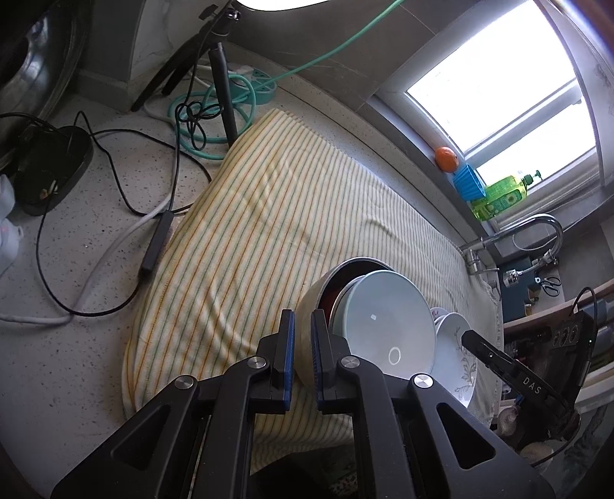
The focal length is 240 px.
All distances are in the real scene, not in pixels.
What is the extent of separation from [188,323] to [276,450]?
189 millimetres

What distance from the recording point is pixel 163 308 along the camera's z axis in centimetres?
16.8

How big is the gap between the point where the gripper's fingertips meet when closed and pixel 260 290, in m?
0.101

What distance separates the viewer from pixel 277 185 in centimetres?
27.6

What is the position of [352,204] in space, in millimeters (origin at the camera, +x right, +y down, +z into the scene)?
(74, -75, 338)

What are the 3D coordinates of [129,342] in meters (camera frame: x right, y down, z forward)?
(-0.142, 0.072, 0.146)

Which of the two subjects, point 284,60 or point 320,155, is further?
point 284,60

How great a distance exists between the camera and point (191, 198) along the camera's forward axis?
0.813 feet

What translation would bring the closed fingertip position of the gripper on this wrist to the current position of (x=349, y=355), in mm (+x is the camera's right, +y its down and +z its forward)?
(18, 4, -46)

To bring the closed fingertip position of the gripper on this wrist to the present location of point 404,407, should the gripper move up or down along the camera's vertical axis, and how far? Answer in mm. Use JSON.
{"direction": "down", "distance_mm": 17}

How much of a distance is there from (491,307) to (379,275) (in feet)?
2.268

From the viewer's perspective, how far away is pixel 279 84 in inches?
16.70

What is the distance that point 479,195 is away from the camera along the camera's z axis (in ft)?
1.702

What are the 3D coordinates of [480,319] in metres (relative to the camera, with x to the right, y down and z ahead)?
(0.480, 0.172, 0.488)

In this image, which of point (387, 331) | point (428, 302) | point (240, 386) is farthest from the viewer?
point (428, 302)

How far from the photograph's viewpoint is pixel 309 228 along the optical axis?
27.7 centimetres

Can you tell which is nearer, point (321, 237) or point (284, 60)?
point (321, 237)

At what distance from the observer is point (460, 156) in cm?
56.5

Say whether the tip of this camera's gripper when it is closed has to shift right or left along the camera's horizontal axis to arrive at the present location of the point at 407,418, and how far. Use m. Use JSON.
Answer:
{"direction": "right", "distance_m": 0.036}

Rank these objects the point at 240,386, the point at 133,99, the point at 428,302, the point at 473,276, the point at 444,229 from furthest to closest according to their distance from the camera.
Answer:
1. the point at 444,229
2. the point at 473,276
3. the point at 428,302
4. the point at 133,99
5. the point at 240,386

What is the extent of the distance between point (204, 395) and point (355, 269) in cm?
14.9

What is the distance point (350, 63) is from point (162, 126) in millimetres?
384

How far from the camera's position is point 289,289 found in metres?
0.239

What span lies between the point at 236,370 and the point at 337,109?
0.540 m

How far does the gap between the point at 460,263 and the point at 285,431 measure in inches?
21.55

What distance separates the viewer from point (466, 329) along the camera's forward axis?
31.8 cm

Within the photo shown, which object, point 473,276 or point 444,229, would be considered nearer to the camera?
point 473,276
